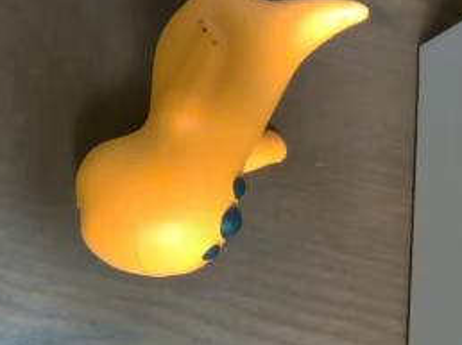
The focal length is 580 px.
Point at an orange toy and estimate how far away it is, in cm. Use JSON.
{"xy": [162, 185], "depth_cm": 22.2}
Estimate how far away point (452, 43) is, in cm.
28.2
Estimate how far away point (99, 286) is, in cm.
27.9
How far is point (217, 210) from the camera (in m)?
0.225
